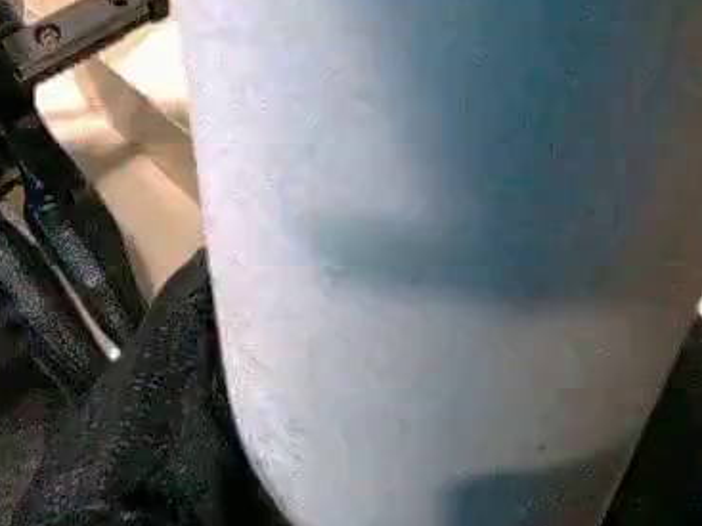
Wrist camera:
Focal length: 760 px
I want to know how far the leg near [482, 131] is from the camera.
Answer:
Its depth is about 4.5 centimeters.
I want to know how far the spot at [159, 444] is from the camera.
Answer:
Its depth is about 6.9 centimeters.
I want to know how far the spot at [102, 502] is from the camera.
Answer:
Its depth is about 6.3 centimeters.
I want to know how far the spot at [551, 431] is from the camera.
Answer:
Its depth is about 6.3 centimeters.
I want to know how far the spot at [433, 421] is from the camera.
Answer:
Its depth is about 6.1 centimeters.
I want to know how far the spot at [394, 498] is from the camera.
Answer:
Its depth is about 6.8 centimeters.
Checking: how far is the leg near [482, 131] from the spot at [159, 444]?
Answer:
My estimate is 4.3 centimeters.
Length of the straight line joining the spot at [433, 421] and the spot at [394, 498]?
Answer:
Straight line: 1.1 centimeters.
